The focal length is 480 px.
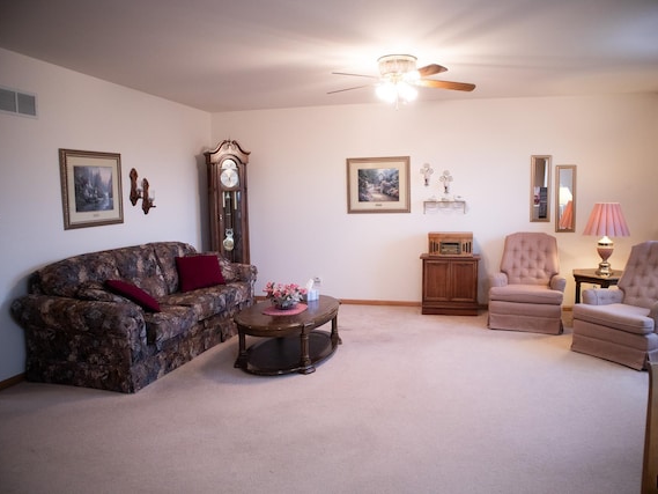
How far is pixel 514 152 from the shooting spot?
6.03m

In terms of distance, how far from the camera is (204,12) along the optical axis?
3072 millimetres

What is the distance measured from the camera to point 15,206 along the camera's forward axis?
405 cm

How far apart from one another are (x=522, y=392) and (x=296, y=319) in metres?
1.89

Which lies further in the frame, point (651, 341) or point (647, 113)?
point (647, 113)

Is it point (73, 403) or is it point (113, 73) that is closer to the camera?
point (73, 403)

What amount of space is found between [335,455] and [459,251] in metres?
3.65

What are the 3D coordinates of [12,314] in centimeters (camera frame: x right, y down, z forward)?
(-257, 55, 400)

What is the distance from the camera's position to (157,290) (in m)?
4.93

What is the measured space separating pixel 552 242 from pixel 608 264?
24.9 inches

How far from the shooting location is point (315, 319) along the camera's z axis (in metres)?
4.18

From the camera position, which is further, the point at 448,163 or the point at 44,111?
the point at 448,163

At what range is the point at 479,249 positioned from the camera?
244 inches

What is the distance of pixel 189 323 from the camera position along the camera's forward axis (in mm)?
4344

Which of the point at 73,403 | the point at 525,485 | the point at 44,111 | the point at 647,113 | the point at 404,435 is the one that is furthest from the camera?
the point at 647,113

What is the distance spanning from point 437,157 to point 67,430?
4.97m

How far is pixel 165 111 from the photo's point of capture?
593 centimetres

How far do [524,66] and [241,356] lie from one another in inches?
146

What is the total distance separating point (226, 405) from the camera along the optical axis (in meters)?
3.54

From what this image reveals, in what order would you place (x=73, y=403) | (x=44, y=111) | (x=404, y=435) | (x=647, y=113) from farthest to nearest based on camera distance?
1. (x=647, y=113)
2. (x=44, y=111)
3. (x=73, y=403)
4. (x=404, y=435)

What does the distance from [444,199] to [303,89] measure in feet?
7.52

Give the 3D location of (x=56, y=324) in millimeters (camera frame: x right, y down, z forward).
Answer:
(-2151, 611, 3868)

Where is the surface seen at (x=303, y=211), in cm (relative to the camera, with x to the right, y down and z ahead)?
(-35, -50, 676)
